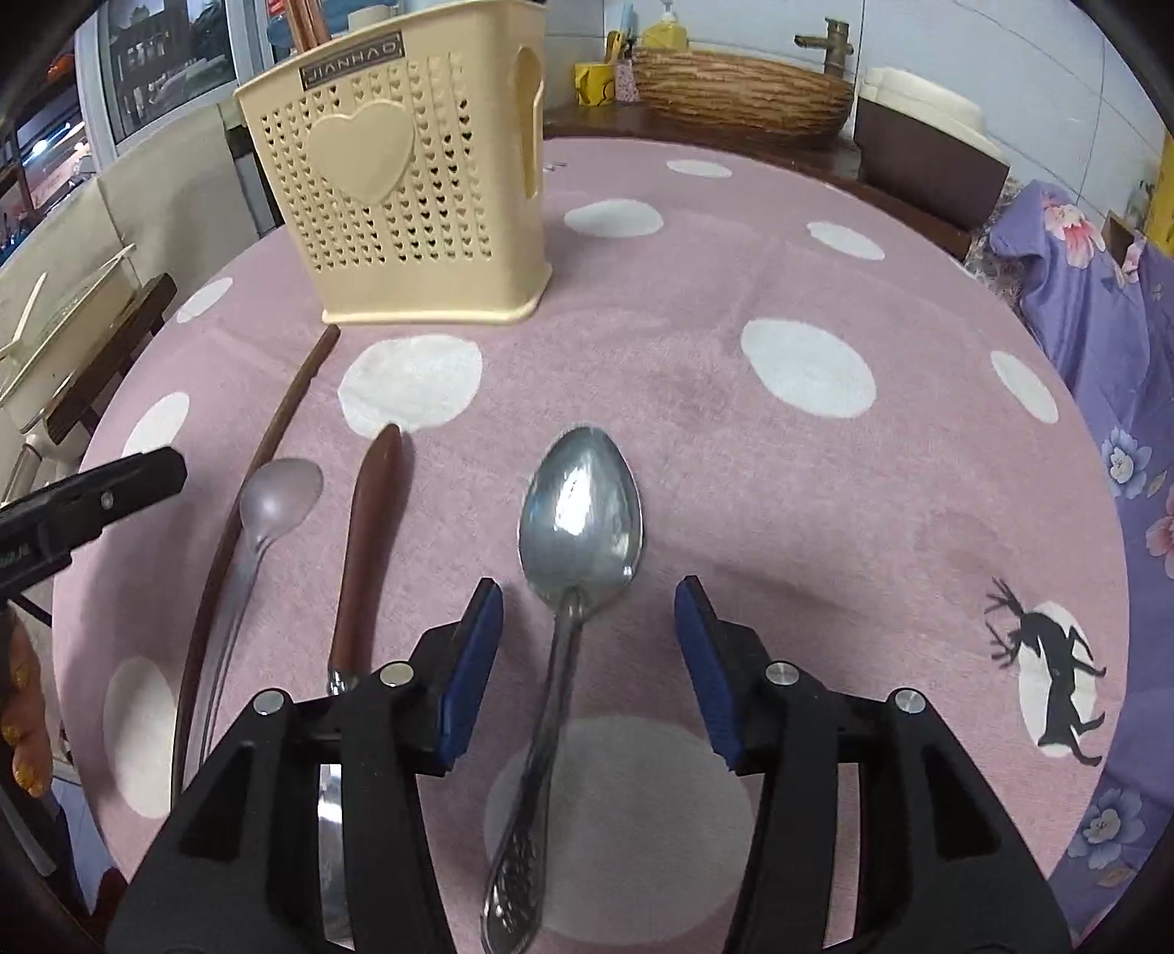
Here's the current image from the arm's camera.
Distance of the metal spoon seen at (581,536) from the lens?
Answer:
Roughly 12.1 centimetres from the viewpoint.
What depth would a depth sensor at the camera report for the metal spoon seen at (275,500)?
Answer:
I'd say 14.8 centimetres.
